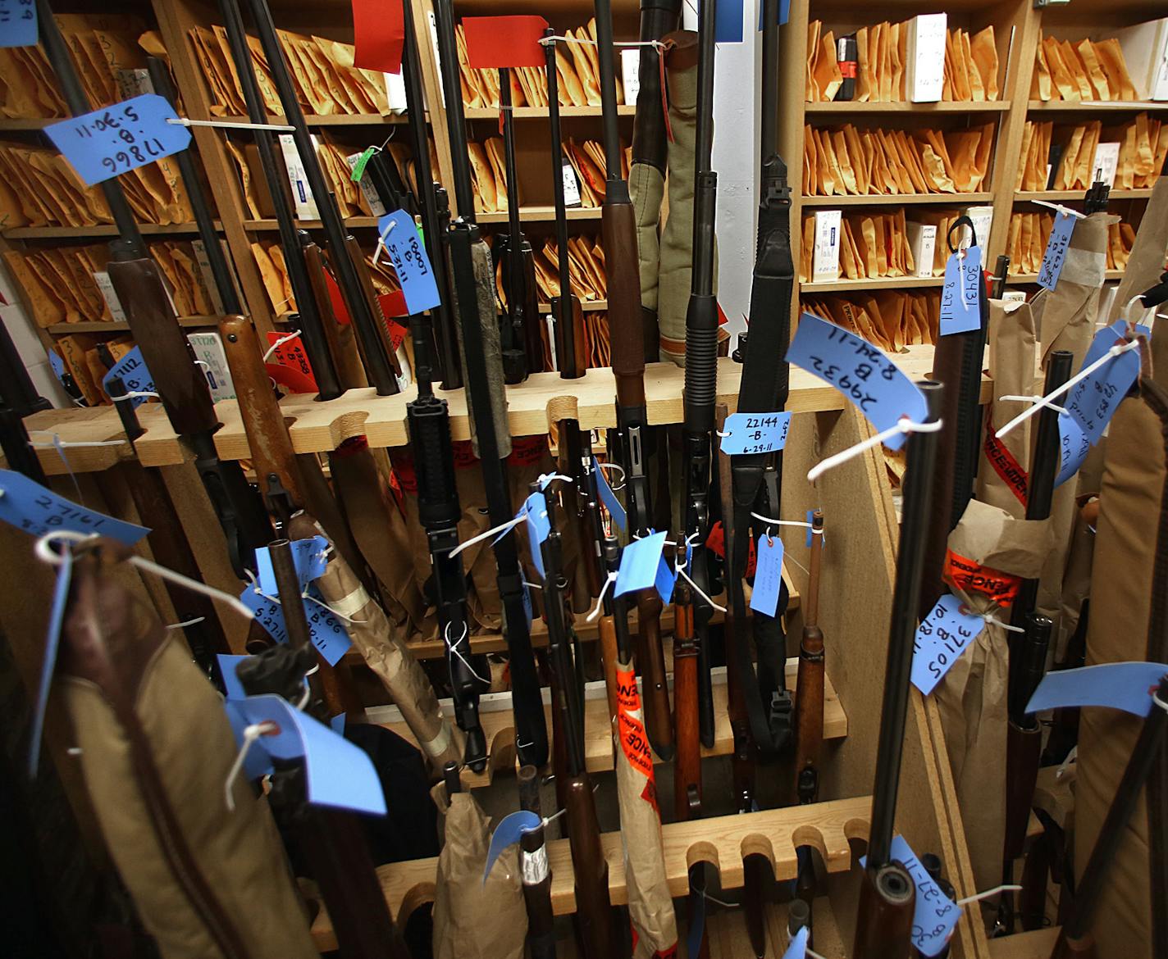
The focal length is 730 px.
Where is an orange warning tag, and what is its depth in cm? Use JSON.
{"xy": [980, 579], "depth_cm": 79.2}
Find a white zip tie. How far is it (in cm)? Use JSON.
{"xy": [1068, 385], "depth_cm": 61.9}
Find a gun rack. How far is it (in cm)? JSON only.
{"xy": [391, 416], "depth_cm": 85.4}
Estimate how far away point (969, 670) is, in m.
0.840
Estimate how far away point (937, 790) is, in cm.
81.5
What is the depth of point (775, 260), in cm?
74.2
